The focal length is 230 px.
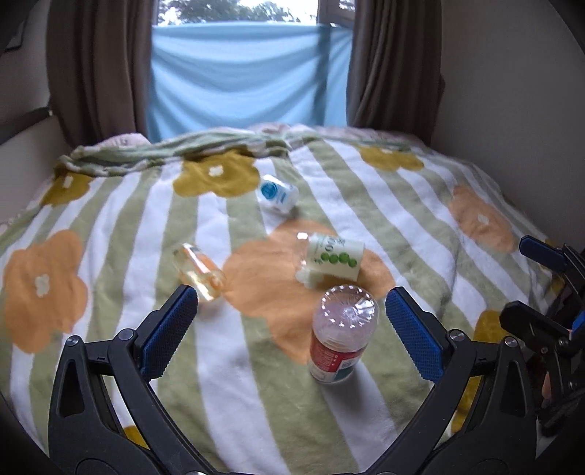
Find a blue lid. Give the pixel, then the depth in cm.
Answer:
[276,197], 47.6 cm

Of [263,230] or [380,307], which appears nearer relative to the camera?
[380,307]

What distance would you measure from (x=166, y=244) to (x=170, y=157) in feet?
1.28

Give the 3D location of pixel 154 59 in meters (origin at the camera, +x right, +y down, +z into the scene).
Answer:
(-0.668, -0.804, 0.707)

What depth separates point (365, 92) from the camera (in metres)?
0.96

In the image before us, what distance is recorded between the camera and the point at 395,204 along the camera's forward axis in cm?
53.1

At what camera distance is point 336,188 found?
0.56 m

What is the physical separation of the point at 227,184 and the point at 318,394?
0.51m

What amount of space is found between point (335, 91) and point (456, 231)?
1031mm

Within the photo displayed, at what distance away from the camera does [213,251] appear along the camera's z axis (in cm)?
39.3

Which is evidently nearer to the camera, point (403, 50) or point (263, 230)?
point (263, 230)

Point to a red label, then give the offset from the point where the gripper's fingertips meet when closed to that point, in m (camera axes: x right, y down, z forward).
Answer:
(326, 356), offset (0.033, 0.094, 0.063)

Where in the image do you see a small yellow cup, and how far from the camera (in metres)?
(201, 274), 0.289 metres

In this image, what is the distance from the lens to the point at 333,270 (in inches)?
13.13

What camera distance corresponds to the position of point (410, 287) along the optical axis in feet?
1.11

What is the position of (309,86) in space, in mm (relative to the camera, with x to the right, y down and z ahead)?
(89, -753, 1051)

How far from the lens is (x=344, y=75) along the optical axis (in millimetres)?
1050

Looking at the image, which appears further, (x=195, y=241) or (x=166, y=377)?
(x=195, y=241)

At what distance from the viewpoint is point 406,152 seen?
82.9 centimetres

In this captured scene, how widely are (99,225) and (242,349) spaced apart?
1.422ft
